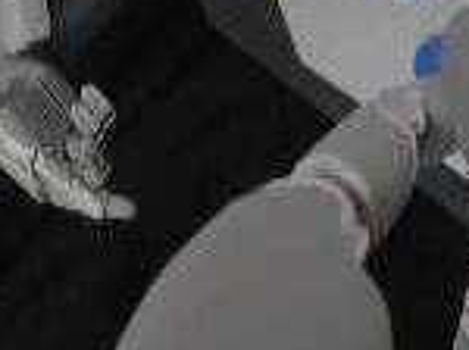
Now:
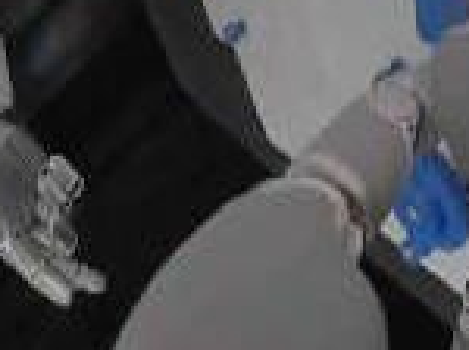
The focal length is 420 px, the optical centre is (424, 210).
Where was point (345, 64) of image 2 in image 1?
out of view
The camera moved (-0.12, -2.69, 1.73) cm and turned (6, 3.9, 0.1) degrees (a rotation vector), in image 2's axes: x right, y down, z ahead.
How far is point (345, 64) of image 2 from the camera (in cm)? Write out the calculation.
Same point in image 1: out of view, so can't triangulate
Depth by eye ≈ 23.8 cm
